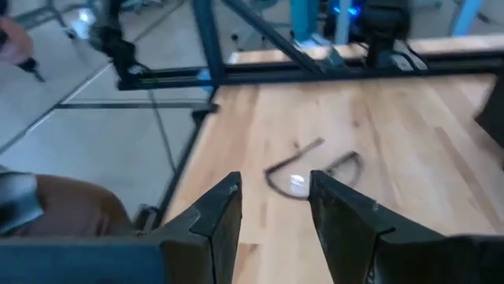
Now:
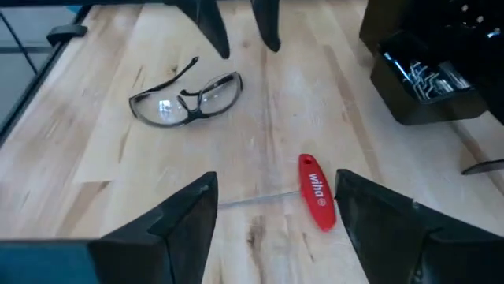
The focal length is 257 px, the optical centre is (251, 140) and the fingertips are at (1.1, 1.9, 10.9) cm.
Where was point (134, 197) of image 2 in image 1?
[280, 261]
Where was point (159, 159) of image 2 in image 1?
[297, 228]
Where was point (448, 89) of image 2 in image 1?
out of view
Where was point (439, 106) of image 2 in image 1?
out of view
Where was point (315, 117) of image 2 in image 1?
[441, 201]
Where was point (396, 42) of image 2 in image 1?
out of view
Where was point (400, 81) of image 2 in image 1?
out of view
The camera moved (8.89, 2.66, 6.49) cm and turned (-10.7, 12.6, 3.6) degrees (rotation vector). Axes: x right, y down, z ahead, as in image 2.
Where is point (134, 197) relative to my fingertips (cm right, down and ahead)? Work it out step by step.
Match in image 1: (280, 261)
Lens distortion: small
With the camera's turn undone = (280, 261) rotated by (10.7, -12.6, -3.6) degrees = (229, 206)
Shift in x = 229 - 134 = 95 px
Pixels from centre = 229 - 251 = -22 px
Depth = (focal length * move right - pixels from centre * move ahead) / shift = (257 * 8.89 - (-22) * 6.49) / 95 = (2284.73 - (-142.78)) / 95 = 2427.51 / 95 = 25.6 cm
Right of the camera = (x - centre x) * depth / focal length = (134 - 251) * 25.6 / 257 = -11.7 cm
Down from the camera = (y - centre y) * depth / focal length = (197 - 140) * 25.6 / 257 = 5.7 cm
Offset = (right, down, depth) - fingertips = (-11.7, 5.7, 25.6) - (1.1, 1.9, 10.9) = (-12.8, 3.8, 14.7) cm
Between the fingers? no
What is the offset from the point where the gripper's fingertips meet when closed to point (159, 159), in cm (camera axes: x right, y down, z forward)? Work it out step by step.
Match in image 1: (297, 228)
Lens distortion: small
With the camera's turn undone = (297, 228) rotated by (10.7, -12.6, -3.6) degrees = (243, 175)
Shift in x = 243 - 159 = 84 px
Pixels from centre = 243 - 251 = -8 px
Depth = (focal length * move right - pixels from centre * move ahead) / shift = (257 * 8.89 - (-8) * 6.49) / 84 = (2284.73 - (-51.92)) / 84 = 2336.65 / 84 = 27.8 cm
Right of the camera = (x - centre x) * depth / focal length = (159 - 251) * 27.8 / 257 = -10.0 cm
Down from the camera = (y - centre y) * depth / focal length = (159 - 140) * 27.8 / 257 = 2.1 cm
Offset = (right, down, depth) - fingertips = (-10.0, 2.1, 27.8) - (1.1, 1.9, 10.9) = (-11.1, 0.2, 16.9) cm
Between the fingers? no
